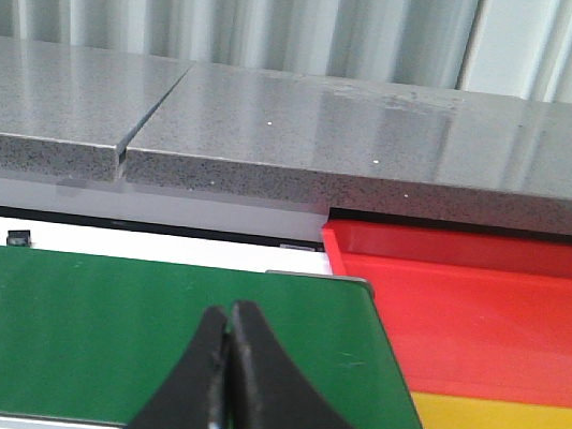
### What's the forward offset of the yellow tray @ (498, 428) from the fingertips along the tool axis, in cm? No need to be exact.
Around 17cm to go.

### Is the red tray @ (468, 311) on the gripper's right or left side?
From what I can see, right.

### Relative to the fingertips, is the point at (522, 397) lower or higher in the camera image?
The point at (522, 397) is lower in the camera image.

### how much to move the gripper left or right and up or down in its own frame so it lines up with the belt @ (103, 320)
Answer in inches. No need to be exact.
The gripper should go 3in left and 4in down.

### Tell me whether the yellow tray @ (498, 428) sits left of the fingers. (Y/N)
N

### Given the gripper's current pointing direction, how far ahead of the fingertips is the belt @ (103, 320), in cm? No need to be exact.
It's 17cm.

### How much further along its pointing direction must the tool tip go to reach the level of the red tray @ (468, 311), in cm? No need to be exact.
Around 32cm forward.

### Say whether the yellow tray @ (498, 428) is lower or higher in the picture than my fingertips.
In the picture, the yellow tray @ (498, 428) appears lower than the fingertips.

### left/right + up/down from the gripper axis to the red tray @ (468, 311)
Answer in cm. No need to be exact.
Go 21cm right and 19cm down.

